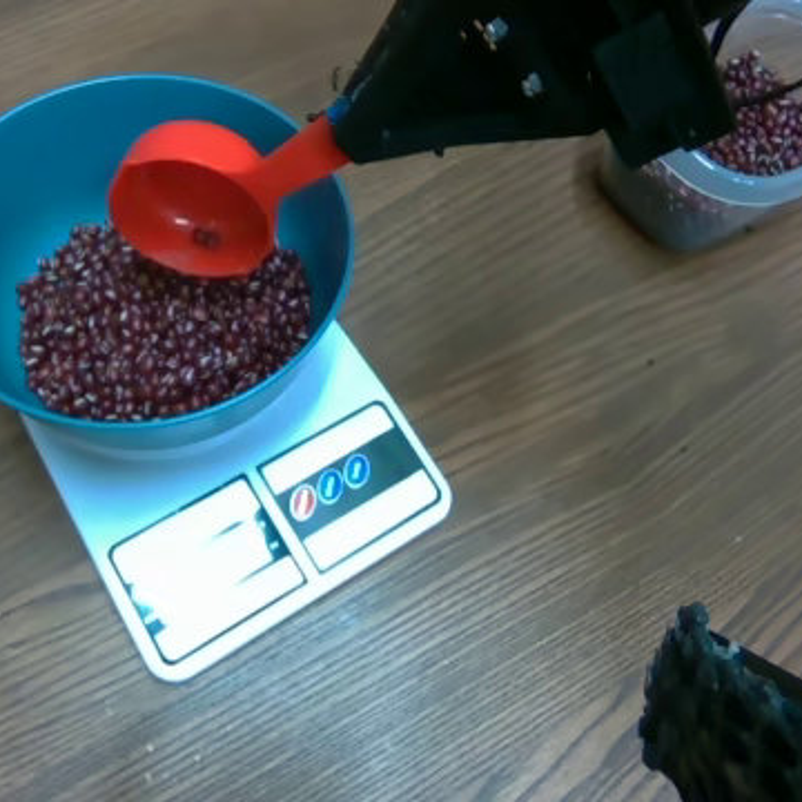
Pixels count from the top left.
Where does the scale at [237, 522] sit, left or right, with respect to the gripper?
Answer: left
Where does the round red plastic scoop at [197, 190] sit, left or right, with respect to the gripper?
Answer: left
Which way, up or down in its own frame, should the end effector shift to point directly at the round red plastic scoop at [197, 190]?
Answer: up
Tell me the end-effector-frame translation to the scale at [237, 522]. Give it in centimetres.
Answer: 3.6 cm to the left, then 11.4 cm down, then 19.0 cm forward
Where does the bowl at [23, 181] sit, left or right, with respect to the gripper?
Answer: left
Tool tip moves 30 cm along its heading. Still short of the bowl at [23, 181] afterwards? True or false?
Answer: false
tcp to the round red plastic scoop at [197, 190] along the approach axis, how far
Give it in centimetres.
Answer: 20.4 cm
